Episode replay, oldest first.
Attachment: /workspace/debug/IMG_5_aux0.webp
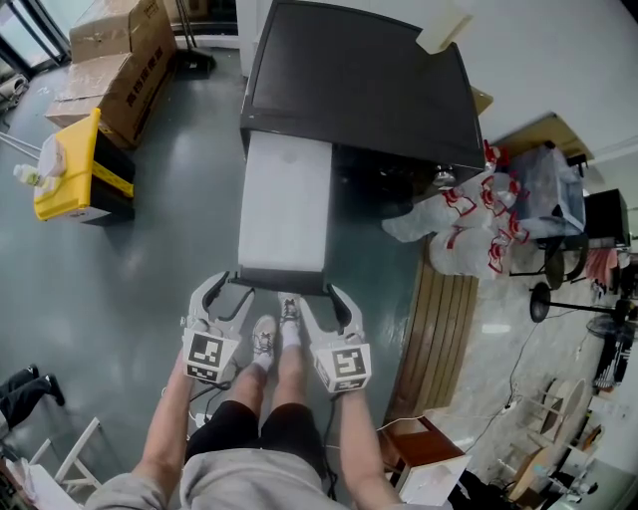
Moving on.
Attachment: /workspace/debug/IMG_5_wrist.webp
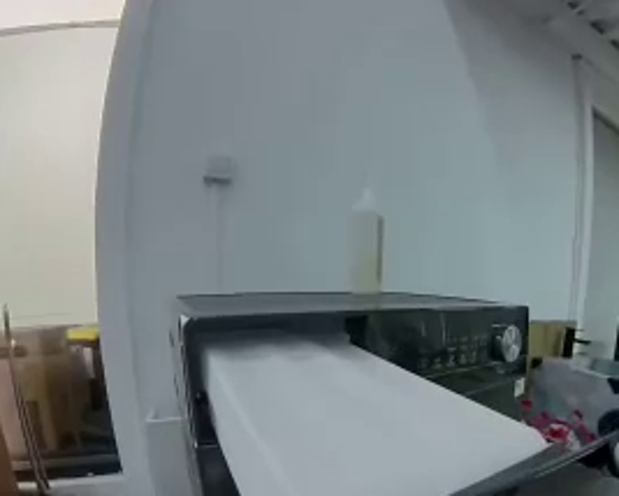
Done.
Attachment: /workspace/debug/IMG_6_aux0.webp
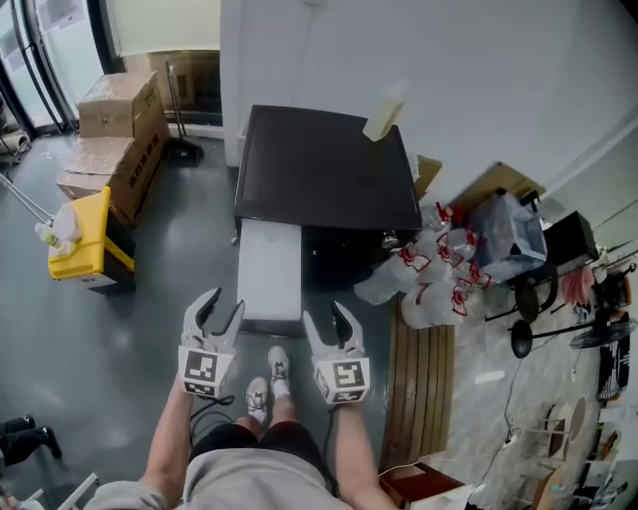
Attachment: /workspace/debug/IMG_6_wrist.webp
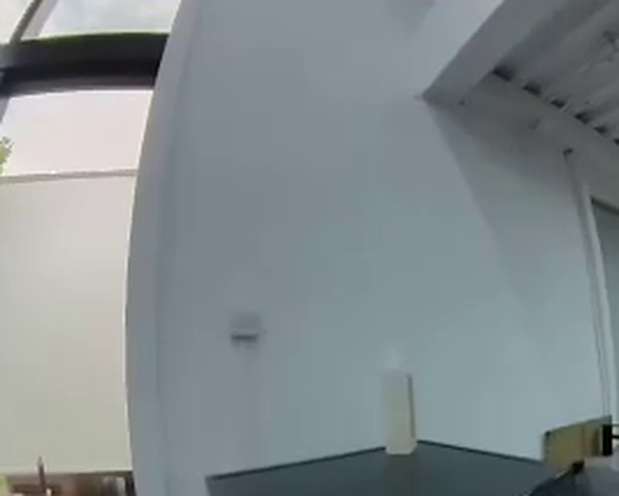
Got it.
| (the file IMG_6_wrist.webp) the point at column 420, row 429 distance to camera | 112 cm. |
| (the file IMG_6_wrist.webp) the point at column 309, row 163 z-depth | 142 cm. |
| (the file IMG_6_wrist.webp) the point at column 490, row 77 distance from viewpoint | 184 cm. |
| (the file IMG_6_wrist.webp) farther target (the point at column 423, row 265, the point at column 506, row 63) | The point at column 506, row 63. |
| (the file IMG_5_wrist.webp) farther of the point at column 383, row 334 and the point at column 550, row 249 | The point at column 550, row 249. |
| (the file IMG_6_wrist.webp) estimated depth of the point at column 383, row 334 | 123 cm. |
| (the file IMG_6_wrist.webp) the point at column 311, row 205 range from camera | 135 cm. |
